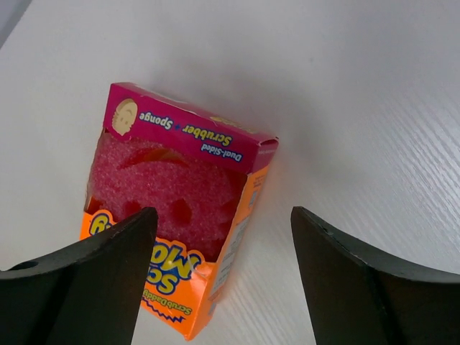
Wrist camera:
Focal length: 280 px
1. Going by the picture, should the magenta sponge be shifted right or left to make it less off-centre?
Right.
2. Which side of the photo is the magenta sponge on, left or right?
Left.
